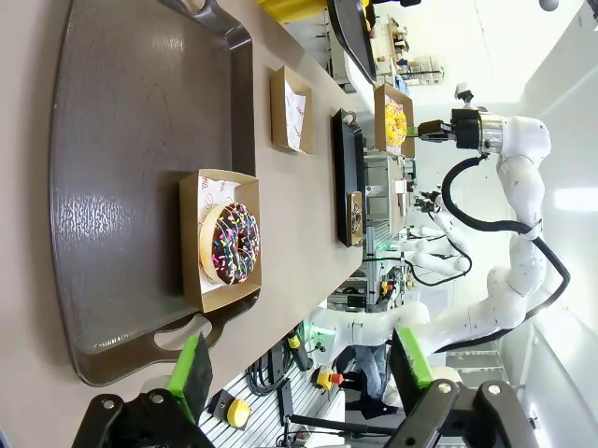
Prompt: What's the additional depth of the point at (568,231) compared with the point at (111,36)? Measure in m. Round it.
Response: 2.40 meters

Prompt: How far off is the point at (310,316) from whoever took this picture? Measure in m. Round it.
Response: 1.14 meters

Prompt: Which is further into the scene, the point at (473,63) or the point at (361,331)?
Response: the point at (473,63)

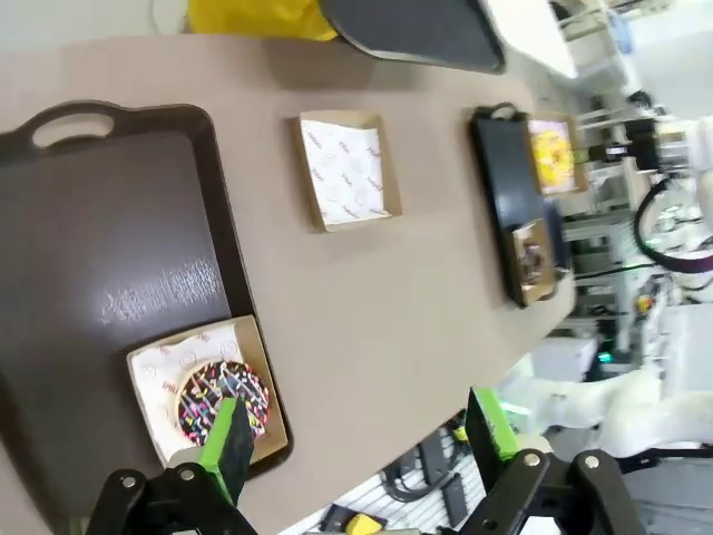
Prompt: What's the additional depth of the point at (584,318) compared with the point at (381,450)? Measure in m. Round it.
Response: 1.83 meters

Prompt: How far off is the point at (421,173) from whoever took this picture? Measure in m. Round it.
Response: 0.60 meters

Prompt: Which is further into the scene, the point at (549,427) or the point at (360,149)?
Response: the point at (549,427)

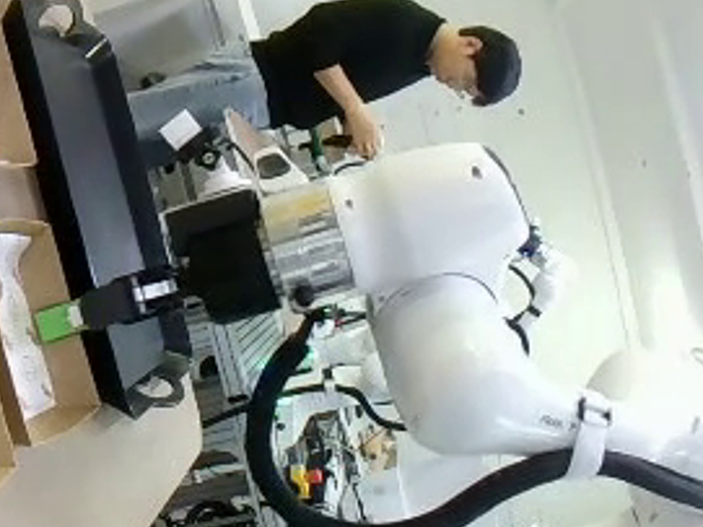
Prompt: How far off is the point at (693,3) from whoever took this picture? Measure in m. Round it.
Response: 3.63 meters

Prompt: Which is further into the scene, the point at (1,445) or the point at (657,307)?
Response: the point at (657,307)

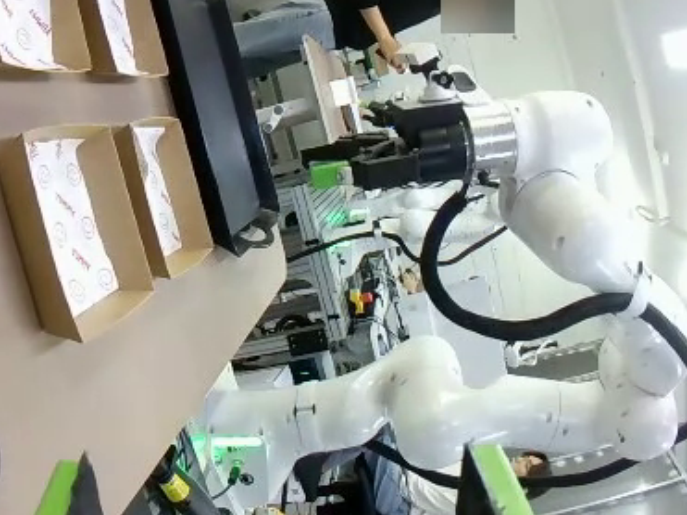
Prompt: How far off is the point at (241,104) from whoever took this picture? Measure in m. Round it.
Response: 0.99 meters

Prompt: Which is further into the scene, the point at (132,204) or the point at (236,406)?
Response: the point at (236,406)

